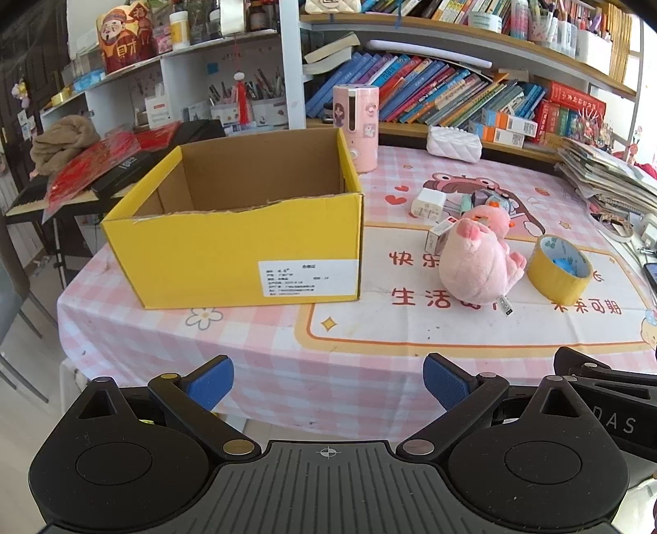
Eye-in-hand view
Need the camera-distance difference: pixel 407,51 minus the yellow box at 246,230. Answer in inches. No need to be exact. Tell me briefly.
Roughly 12 inches farther from the camera.
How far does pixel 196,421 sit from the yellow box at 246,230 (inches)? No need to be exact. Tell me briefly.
The distance is about 8 inches.
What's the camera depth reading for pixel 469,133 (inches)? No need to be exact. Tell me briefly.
Close to 23 inches.
